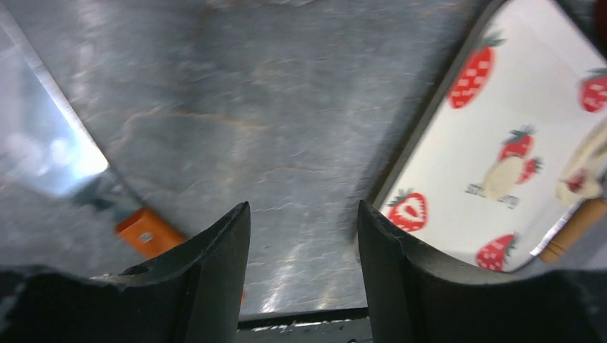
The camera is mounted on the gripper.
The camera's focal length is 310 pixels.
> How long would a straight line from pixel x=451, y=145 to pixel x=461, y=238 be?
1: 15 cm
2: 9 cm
1: 15 cm
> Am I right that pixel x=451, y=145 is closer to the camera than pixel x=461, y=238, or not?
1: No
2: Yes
2: Yes
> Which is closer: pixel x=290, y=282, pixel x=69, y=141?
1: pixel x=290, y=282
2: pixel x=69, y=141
2: pixel x=69, y=141
